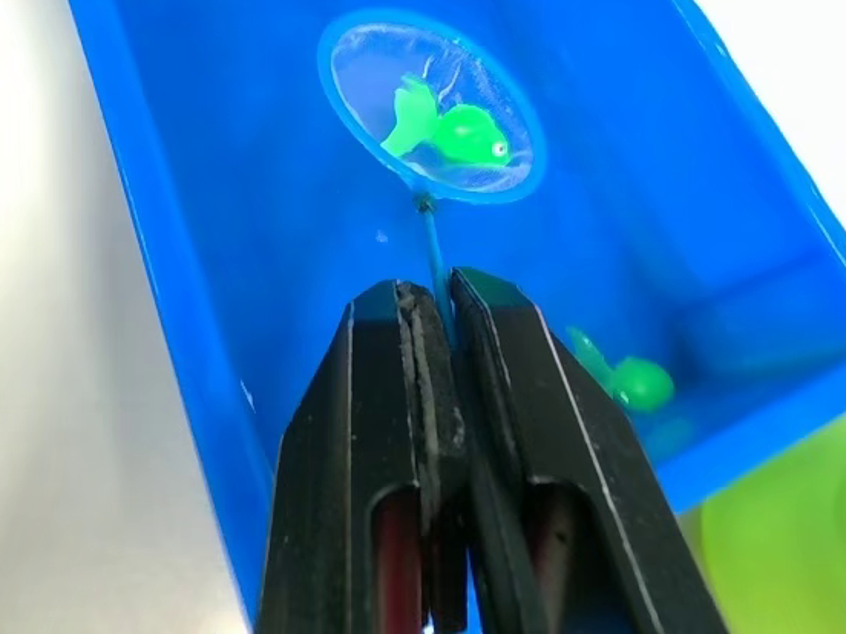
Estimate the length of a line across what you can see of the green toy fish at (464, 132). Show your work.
Actual size ≈ 3.4 cm
Edge pixels: (396, 114), (506, 143)
Size in the image = √((506 − 396)² + (143 − 114)²) = 114 px
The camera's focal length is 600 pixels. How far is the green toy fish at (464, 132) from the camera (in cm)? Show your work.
Depth = focal length × actual size ÷ size in the image = 600 × 3.4 ÷ 114 = 17.9 cm
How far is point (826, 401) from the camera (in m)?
0.165
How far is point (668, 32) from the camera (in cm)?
21.1
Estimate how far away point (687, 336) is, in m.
0.223
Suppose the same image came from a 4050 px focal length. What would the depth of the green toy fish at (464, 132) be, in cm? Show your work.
Depth = focal length × actual size ÷ size in the image = 4050 × 3.4 ÷ 114 = 120.8 cm
